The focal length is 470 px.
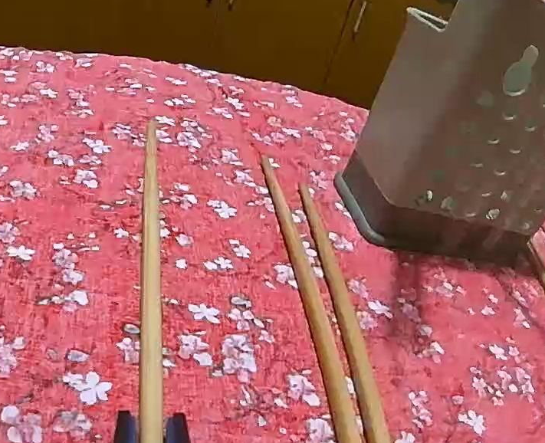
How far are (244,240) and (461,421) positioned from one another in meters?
0.118

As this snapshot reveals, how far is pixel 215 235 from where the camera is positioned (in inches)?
7.74

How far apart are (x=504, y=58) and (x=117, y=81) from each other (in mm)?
224

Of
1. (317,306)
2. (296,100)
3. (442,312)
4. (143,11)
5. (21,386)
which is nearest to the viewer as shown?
(21,386)

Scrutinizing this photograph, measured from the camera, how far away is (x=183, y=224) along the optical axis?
19.6cm

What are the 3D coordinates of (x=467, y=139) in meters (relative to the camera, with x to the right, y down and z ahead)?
(0.092, -0.041, 0.205)

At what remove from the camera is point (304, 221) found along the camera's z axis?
228 mm

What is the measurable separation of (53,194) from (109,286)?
5.7 cm

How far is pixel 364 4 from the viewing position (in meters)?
1.328

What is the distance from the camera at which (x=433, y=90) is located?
7.67 inches

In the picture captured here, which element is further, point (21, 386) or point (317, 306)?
point (317, 306)

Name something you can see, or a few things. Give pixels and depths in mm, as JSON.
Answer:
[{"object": "pale bamboo chopstick", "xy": [152, 290], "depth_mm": 156}, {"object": "perforated beige plastic holder", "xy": [481, 137], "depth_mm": 205}]

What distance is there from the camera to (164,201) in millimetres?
203

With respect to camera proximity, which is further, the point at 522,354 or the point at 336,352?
the point at 522,354

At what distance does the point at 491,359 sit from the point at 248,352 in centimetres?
12.5

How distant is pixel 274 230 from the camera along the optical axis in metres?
0.214

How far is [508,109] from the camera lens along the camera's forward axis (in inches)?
7.68

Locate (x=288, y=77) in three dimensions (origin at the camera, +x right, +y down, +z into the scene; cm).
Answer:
(6.8, -45.4, 144.2)
